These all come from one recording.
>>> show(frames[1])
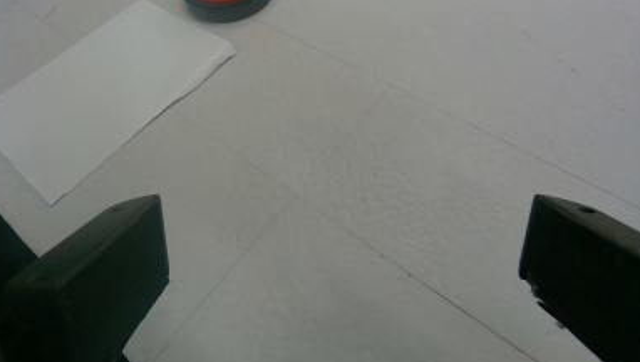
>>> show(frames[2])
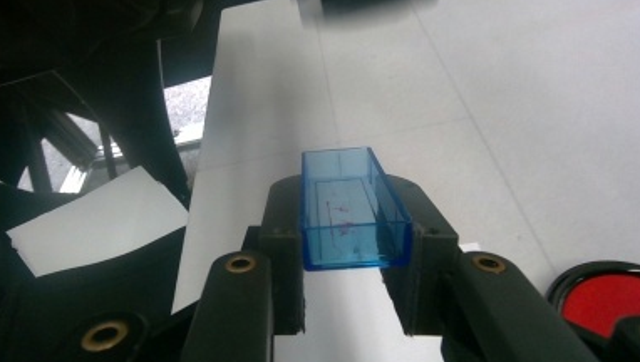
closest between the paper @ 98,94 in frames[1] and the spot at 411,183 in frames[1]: the spot at 411,183 in frames[1]
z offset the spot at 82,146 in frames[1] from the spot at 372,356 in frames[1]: 6.2 cm
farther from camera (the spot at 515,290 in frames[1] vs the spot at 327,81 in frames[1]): the spot at 327,81 in frames[1]
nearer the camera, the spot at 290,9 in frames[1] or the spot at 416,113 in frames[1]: the spot at 416,113 in frames[1]
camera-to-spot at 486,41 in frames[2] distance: 29.7 cm
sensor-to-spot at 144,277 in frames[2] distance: 23.7 cm
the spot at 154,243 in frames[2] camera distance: 25.6 cm
